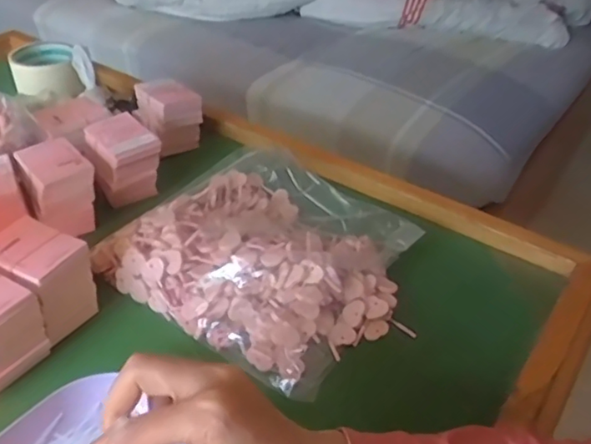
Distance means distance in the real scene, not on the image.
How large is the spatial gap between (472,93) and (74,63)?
95.6 cm

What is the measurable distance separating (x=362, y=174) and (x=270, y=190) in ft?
0.328

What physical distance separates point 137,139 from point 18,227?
0.150 meters

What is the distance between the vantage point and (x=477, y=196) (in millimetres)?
1107

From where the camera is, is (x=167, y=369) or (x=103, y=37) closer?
(x=167, y=369)

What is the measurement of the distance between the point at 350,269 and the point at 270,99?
2.659 feet

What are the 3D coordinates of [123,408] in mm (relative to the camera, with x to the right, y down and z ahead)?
(-84, 91, 283)

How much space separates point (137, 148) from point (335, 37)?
0.963 meters

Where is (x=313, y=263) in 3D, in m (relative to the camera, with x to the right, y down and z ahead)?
(0.014, 0.032, 0.453)

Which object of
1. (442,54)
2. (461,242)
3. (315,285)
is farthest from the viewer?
(442,54)

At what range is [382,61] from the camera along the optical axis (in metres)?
1.400

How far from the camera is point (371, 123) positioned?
1167 mm

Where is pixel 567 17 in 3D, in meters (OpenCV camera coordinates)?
(0.634, -0.478, 1.361)

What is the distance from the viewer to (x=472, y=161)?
1.087 metres

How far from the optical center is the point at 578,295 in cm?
46.7

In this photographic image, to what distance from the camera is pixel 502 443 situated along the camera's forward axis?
33.0 cm

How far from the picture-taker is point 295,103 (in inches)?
47.58

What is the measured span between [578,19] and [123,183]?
124.7cm

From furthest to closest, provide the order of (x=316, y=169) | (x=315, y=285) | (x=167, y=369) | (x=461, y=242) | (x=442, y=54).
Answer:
(x=442, y=54)
(x=316, y=169)
(x=461, y=242)
(x=315, y=285)
(x=167, y=369)

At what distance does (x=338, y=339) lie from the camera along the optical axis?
0.447m

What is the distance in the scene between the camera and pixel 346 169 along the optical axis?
613 mm

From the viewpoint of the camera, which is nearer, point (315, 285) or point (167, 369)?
point (167, 369)

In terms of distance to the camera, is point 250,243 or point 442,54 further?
point 442,54
